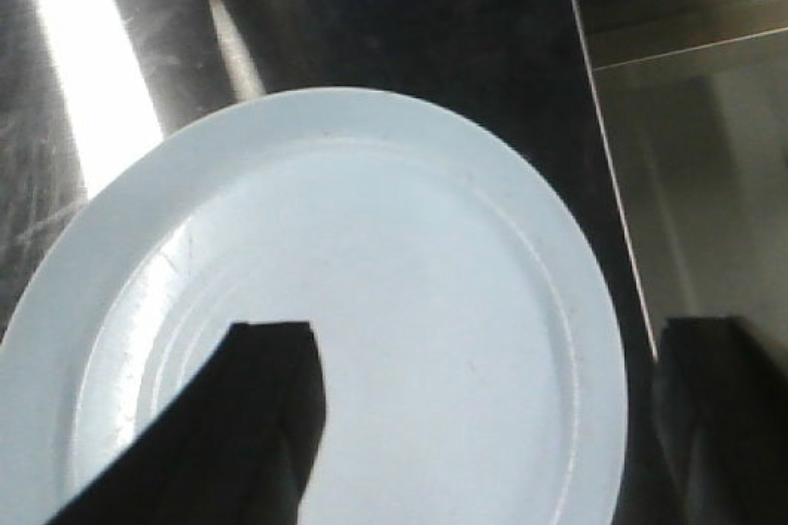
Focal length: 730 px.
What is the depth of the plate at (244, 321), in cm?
22.4
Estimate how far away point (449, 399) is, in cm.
22.2
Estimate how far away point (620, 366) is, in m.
0.21
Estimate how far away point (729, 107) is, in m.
1.09
